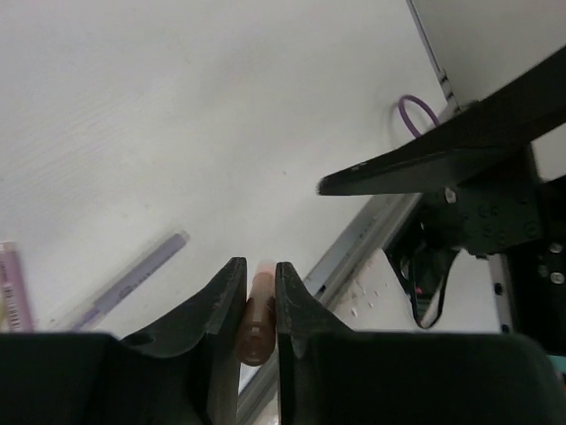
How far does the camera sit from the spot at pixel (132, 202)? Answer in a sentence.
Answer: From the lens, the spot at pixel (132, 202) is about 27.2 cm away.
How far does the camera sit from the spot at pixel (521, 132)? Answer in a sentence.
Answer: From the lens, the spot at pixel (521, 132) is about 14.7 cm away.
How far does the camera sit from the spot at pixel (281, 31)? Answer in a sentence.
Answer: From the lens, the spot at pixel (281, 31) is about 39.6 cm away.
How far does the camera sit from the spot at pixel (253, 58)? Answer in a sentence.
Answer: From the lens, the spot at pixel (253, 58) is about 36.6 cm away.
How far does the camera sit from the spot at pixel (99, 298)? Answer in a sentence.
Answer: From the lens, the spot at pixel (99, 298) is about 24.9 cm away.
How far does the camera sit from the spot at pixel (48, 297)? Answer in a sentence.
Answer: From the lens, the spot at pixel (48, 297) is about 23.0 cm away.
